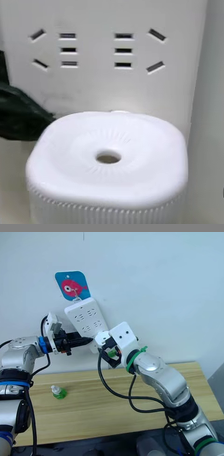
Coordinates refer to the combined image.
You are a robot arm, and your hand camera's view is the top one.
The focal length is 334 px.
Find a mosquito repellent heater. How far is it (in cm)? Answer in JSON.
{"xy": [107, 193], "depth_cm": 10.2}
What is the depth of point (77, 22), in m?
0.142
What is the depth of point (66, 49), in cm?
15.3
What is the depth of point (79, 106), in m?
0.163
